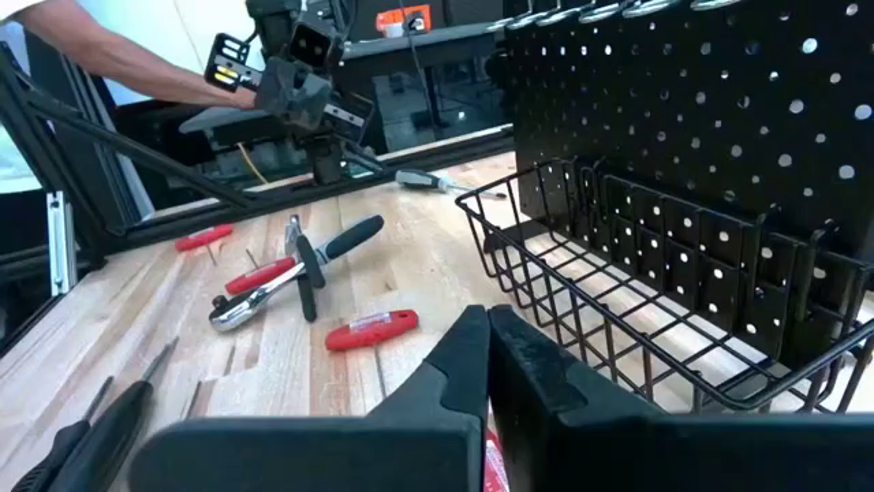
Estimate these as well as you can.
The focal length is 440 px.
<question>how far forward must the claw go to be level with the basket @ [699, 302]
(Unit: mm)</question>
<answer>around 167 mm</answer>
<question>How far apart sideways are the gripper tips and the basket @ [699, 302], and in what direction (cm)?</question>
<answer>right: 16.0 cm</answer>
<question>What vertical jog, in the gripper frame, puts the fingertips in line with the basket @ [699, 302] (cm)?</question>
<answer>down: 8.2 cm</answer>
